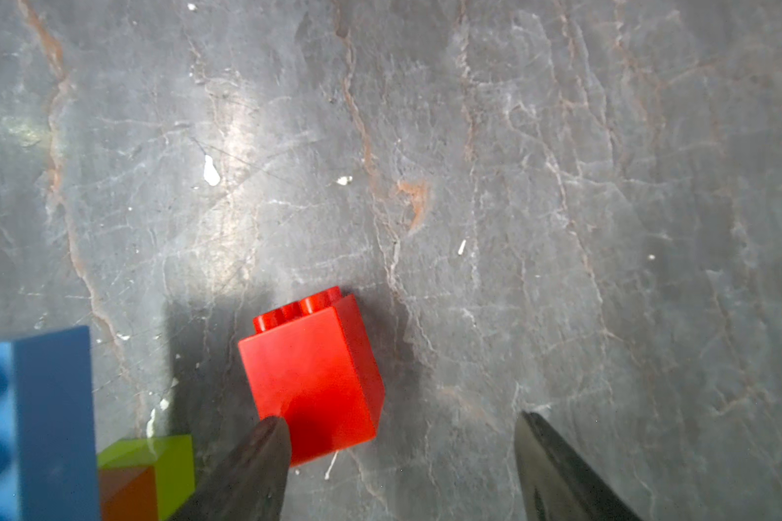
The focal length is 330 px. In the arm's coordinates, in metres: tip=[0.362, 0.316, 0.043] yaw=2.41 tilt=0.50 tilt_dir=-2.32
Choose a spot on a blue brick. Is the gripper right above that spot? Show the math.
Blue brick: pixel (17, 466)
Where the gripper would land: (402, 385)
Gap right in the picture ≈ -0.088 m
Gap up in the picture ≈ 0.002 m
Picture right, in the arm's axes = (cos(yaw), sin(yaw)) = (cos(2.41), sin(2.41)) = (-0.744, 0.668)
Picture up, in the arm's axes = (-sin(yaw), cos(yaw)) = (-0.668, -0.744)
Move = gap right × picture right + gap up × picture up = -0.088 × (-0.744, 0.668) + 0.002 × (-0.668, -0.744) = (0.064, -0.060) m
Target = tip + move = (0.362, 0.316) + (0.064, -0.060) = (0.426, 0.256) m
Length of the move = √(0.064² + (-0.060)²) = 0.088 m
Lined up (within 0.02 m)? 0.088 ≥ 0.02, so no
